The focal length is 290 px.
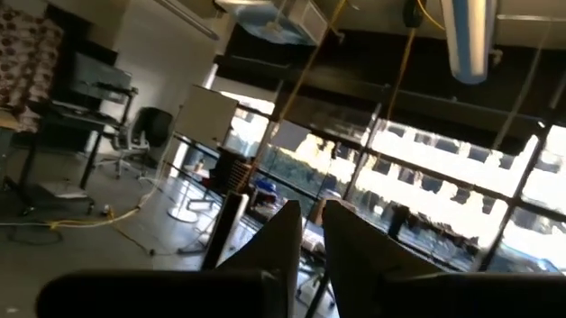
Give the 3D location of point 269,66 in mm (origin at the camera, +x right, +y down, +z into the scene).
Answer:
(-201, -1414, 4469)

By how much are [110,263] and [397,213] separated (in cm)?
227.0

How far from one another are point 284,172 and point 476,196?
2.33 m

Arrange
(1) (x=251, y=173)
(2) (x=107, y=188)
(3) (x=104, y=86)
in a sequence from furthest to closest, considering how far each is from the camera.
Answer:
(2) (x=107, y=188) → (3) (x=104, y=86) → (1) (x=251, y=173)

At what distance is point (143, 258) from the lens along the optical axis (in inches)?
102.32

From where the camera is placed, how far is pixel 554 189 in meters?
2.70

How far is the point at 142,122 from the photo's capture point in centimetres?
423.3

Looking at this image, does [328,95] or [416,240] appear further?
[328,95]

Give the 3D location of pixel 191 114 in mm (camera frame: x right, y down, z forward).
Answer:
(-1354, -651, 4330)

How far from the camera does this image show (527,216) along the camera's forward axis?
9.107 feet

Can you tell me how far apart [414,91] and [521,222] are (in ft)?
5.66

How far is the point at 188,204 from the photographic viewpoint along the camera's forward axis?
4.17 m

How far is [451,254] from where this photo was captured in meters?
3.02

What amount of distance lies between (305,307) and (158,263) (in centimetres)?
145.6

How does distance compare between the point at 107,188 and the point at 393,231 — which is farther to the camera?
the point at 107,188

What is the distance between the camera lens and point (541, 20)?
2.49 m

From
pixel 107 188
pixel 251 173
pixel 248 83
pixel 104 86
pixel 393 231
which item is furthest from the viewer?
pixel 248 83

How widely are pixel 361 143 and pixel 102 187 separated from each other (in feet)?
10.86

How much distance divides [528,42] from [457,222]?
1.89m

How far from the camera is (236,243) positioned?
3.73 meters

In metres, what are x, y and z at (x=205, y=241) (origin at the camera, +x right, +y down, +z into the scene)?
(-0.905, 0.962, 3.370)

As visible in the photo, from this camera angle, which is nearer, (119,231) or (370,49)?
(119,231)

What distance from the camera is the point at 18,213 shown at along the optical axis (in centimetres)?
242.2
